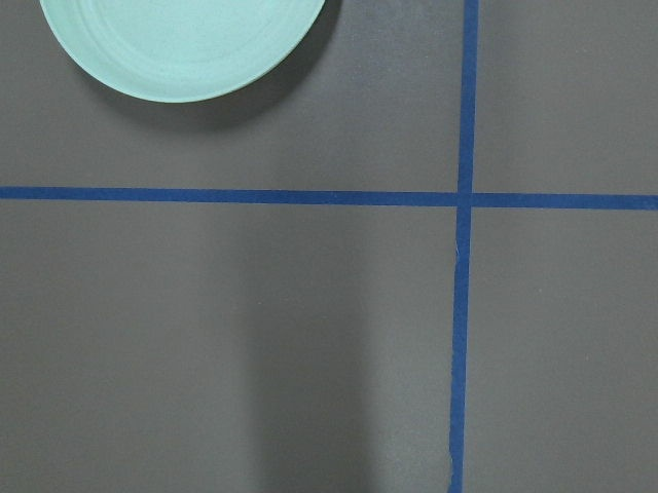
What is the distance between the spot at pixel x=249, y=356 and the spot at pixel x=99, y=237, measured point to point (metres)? 0.153 metres
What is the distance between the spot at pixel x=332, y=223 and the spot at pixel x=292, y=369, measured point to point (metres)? 0.115 metres
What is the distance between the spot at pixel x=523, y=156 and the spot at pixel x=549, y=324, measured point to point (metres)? 0.120 metres
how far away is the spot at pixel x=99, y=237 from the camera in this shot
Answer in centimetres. 37.7 centimetres
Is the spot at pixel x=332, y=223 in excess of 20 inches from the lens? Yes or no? No
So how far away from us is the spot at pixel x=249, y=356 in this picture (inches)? 14.3 inches
